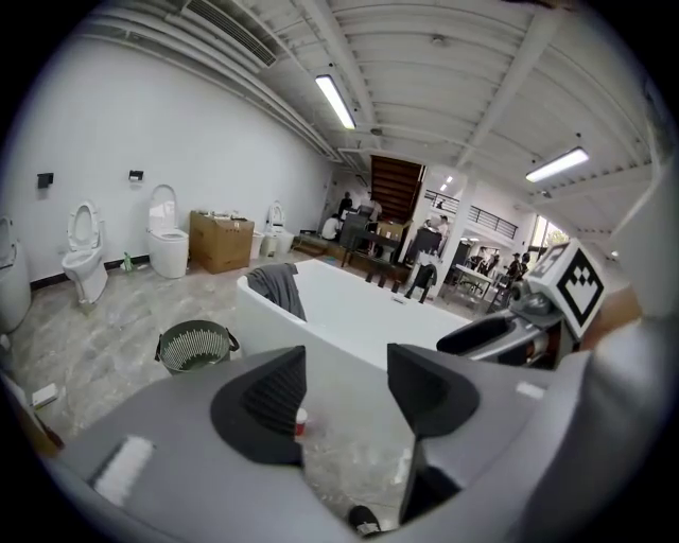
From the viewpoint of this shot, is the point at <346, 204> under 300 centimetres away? Nope
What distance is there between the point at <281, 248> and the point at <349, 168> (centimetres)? 364.4 centimetres
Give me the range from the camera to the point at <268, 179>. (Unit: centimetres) 260.7 centimetres
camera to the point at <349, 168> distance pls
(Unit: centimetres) 466.8 centimetres
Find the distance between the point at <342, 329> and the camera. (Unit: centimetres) 111.6 centimetres
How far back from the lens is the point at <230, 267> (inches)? 70.6 inches
